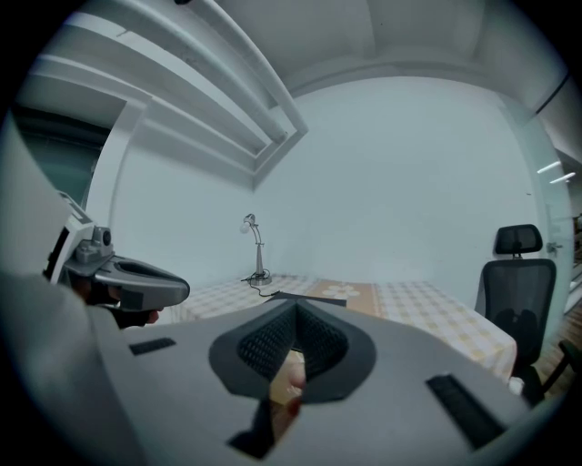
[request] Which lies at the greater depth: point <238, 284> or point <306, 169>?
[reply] point <306, 169>
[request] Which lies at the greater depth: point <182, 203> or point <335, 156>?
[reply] point <335, 156>
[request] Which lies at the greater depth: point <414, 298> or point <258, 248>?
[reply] point <258, 248>
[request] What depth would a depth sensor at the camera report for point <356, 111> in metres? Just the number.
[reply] 0.78
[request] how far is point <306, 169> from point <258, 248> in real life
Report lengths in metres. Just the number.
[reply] 0.64
